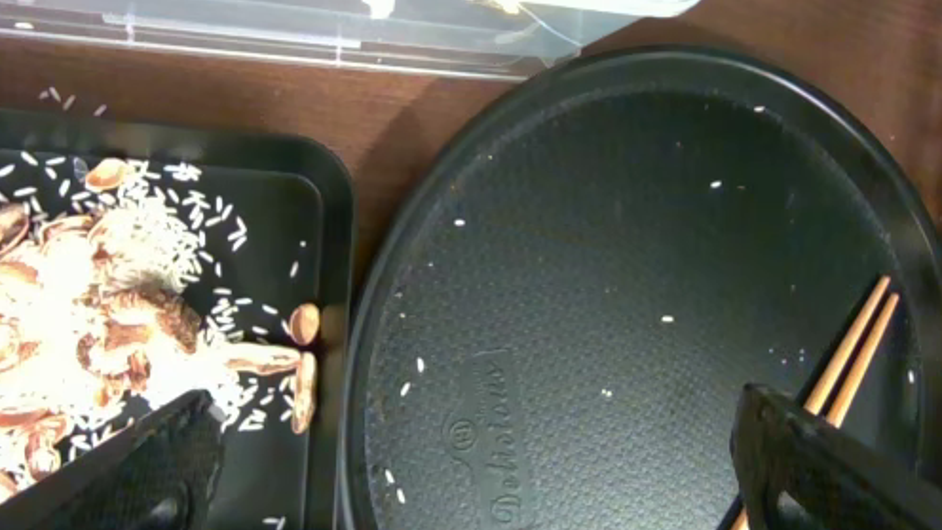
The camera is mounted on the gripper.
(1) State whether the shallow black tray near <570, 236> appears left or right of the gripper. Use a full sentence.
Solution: In the photo, the shallow black tray near <570, 236> is found to the right of the gripper.
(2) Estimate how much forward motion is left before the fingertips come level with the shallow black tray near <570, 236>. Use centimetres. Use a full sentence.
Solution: Looking down the gripper's axis, the fingertips are behind the shallow black tray near <570, 236> by 20.4 centimeters.
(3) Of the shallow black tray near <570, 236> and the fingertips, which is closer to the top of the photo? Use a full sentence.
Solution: The shallow black tray near <570, 236> is closer to the top edge than the fingertips.
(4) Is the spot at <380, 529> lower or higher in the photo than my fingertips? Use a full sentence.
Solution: The spot at <380, 529> is lower in the photo.
